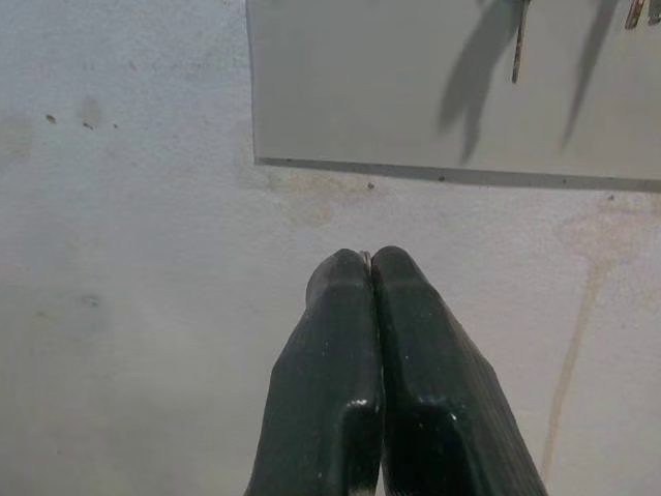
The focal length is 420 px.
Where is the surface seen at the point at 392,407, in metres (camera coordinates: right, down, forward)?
(0.009, 0.023, 0.061)

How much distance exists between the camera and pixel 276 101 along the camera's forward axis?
0.296m

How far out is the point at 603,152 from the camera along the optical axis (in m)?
0.268

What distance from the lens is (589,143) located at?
0.873ft

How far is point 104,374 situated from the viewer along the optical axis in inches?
18.38

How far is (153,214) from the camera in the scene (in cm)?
36.1

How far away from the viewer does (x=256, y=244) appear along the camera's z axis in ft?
1.159

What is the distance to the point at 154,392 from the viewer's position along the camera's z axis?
1.520 ft

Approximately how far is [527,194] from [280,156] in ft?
0.581

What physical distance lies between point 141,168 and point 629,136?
35.1cm

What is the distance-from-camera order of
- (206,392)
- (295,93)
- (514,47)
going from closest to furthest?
(514,47) → (295,93) → (206,392)

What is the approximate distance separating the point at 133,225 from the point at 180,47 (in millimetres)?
158

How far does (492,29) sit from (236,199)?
21.4 centimetres

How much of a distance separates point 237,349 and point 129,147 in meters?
0.207

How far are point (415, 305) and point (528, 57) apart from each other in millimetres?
241

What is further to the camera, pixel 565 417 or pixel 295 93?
pixel 565 417

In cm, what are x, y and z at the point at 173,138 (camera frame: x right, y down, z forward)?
(-12.2, -8.5, 32.6)

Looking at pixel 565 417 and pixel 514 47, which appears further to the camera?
pixel 565 417

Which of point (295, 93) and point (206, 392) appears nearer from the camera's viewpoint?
point (295, 93)

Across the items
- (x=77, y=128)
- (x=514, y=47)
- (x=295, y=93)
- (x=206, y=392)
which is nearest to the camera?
(x=514, y=47)

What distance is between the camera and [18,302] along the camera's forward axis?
1.456ft

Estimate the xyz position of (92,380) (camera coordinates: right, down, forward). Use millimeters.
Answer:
(-270, 150, 475)

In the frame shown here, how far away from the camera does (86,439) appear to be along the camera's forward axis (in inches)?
20.84
